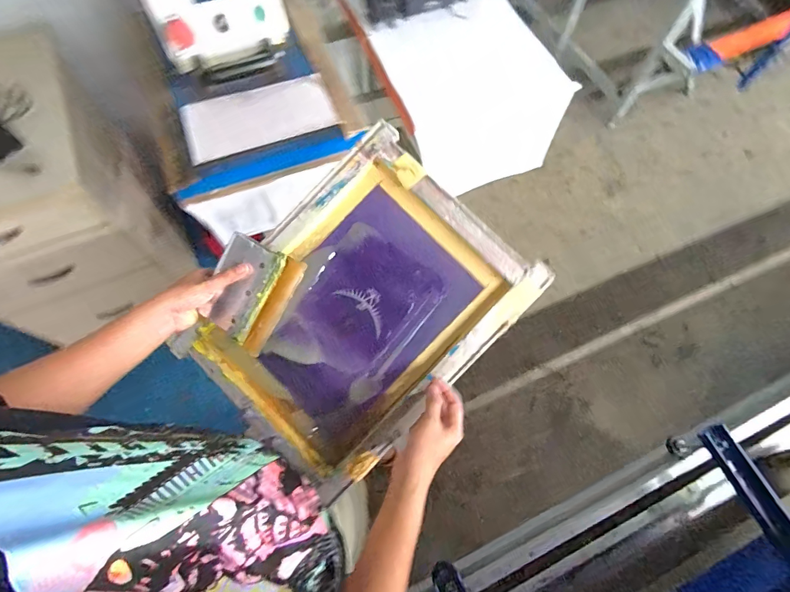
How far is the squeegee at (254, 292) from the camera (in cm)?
60.0
